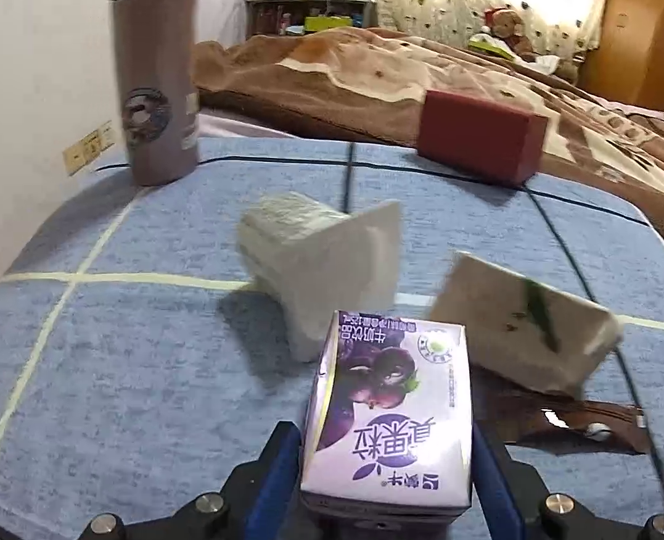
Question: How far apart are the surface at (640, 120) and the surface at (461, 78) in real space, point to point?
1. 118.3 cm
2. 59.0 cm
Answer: 1.

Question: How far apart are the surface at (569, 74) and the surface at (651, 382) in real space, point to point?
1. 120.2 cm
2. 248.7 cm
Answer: 2.

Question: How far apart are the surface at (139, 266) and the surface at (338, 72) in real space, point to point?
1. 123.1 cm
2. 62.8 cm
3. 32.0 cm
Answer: 2.

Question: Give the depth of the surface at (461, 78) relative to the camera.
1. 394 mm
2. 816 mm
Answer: 2.

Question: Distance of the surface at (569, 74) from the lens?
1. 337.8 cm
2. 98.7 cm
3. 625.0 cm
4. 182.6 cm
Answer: 4.

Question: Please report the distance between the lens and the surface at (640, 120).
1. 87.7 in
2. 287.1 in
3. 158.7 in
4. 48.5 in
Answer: 4.

